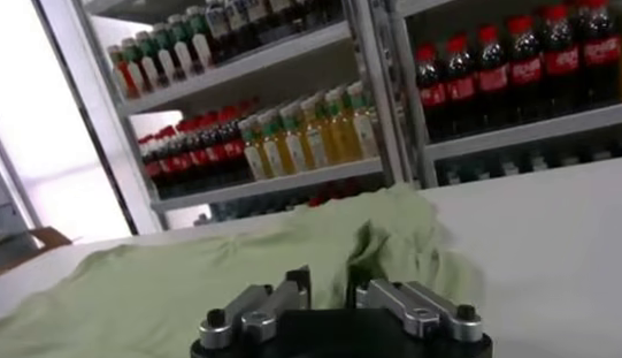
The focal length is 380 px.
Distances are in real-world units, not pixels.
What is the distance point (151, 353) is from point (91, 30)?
2284 millimetres

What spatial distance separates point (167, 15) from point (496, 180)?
5.019 feet

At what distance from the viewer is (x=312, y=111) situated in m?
1.089

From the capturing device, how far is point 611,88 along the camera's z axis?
0.816m

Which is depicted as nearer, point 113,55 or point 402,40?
point 402,40

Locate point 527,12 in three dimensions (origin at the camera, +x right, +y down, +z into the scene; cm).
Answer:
(61.3, -47.2, 107.7)

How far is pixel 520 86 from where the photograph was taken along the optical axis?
34.14 inches

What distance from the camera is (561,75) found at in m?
0.830

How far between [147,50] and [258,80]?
1.260 feet

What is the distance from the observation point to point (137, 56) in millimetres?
1291

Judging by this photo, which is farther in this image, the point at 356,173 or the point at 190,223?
the point at 190,223

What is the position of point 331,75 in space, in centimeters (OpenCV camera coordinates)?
(7.3, -36.0, 134.3)

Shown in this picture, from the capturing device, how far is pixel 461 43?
91.1cm

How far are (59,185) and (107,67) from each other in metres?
1.003

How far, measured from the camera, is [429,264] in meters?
0.292

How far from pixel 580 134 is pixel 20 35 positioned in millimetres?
2853

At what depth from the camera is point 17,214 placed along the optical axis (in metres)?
2.843

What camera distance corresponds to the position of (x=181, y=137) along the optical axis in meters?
1.291

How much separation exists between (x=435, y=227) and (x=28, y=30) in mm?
2752

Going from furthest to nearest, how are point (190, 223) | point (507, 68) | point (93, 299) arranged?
point (190, 223)
point (507, 68)
point (93, 299)

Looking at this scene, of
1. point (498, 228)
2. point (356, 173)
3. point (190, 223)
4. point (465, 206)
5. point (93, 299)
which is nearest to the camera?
point (498, 228)

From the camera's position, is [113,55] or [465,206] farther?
[113,55]

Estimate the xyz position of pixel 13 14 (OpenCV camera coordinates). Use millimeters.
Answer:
(-1724, -950, 2270)
